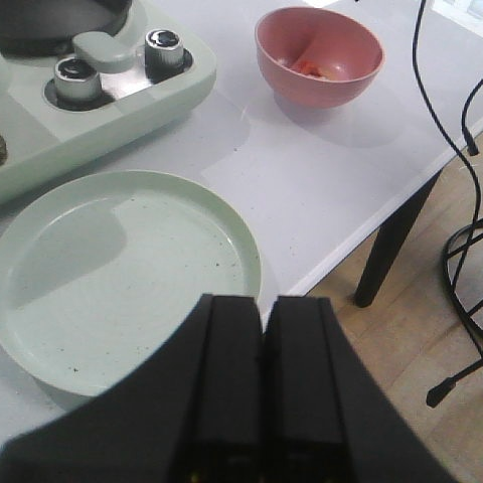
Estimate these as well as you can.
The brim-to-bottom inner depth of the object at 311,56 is 4.6 centimetres.
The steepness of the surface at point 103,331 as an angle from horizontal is 1°.
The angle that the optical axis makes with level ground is 53°.
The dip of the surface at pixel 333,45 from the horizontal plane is 58°.
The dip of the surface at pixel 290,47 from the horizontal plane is 55°.
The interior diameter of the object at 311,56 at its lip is 13.0 centimetres.
